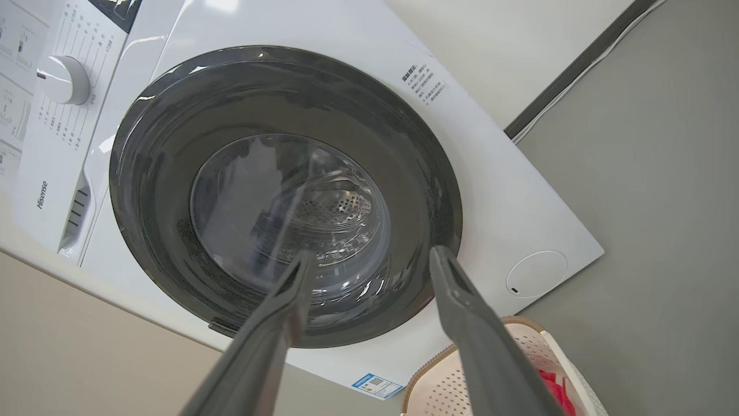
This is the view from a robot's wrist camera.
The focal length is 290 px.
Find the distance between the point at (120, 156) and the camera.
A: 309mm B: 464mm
A
